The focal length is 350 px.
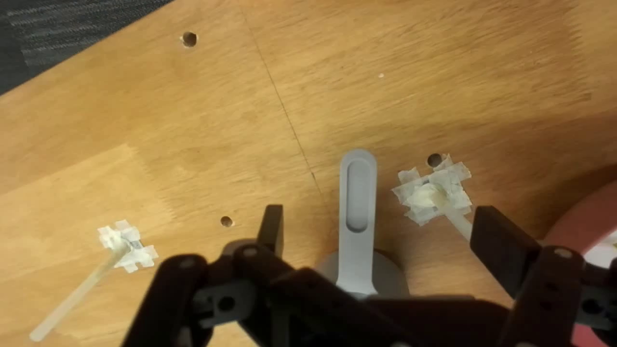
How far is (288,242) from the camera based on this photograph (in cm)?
27.0

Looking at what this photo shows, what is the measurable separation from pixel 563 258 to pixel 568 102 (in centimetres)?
13.0

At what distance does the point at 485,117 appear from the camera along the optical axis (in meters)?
0.212

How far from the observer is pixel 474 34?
7.72 inches

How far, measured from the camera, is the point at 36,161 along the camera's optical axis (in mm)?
280

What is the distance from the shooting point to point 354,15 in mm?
203

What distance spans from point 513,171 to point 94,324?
0.390 meters

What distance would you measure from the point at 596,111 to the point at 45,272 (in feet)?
1.465

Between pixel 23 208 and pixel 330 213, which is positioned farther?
pixel 23 208

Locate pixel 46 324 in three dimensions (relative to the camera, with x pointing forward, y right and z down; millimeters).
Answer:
(217, -162, 91)

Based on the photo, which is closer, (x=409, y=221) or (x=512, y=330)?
(x=512, y=330)

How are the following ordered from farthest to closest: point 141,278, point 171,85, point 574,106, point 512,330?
point 141,278
point 171,85
point 574,106
point 512,330

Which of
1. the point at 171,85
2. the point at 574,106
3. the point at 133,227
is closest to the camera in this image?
the point at 574,106

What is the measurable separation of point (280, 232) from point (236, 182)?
0.416ft

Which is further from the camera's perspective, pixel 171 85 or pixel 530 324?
pixel 171 85

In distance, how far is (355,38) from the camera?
207 millimetres

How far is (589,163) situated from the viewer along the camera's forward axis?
21.2 centimetres

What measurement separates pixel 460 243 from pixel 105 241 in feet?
0.930

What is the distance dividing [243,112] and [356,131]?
76mm

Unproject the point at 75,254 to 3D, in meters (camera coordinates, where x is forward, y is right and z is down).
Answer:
(0.313, -0.207, 0.070)

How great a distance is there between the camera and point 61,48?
1004mm

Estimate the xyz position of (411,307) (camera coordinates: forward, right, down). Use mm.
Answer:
(92, 26, 34)

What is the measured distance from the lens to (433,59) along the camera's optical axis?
0.671 ft
